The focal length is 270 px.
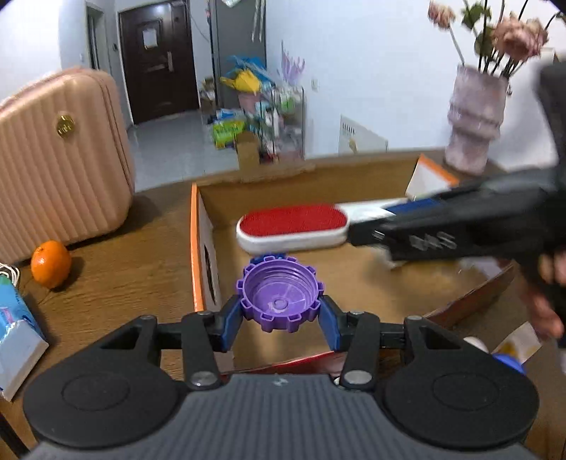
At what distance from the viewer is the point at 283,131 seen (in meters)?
1.918

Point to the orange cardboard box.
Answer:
(196, 247)

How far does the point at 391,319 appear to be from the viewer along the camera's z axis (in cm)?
22.7

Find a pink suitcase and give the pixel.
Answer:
[59,155]

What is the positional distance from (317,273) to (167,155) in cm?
276.5

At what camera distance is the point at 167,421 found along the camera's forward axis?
0.041 m

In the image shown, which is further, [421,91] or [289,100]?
[289,100]

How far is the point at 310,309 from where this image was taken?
13.0 cm

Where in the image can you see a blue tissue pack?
(13,328)

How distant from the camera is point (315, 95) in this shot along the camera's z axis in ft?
5.258

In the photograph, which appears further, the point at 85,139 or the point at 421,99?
the point at 421,99

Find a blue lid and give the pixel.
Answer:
(507, 362)

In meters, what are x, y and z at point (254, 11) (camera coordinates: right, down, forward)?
(-0.283, -2.308, 1.980)

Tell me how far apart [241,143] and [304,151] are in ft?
1.655

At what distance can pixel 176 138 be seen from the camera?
2969 millimetres

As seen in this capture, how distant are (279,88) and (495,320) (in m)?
1.993

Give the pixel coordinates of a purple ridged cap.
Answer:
(279,296)

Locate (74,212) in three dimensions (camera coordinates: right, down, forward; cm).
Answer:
(-28.2, -3.2, 27.8)

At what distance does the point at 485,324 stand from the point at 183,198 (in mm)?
449

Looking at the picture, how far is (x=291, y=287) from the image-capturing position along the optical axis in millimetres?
154

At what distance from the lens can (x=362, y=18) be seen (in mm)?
906
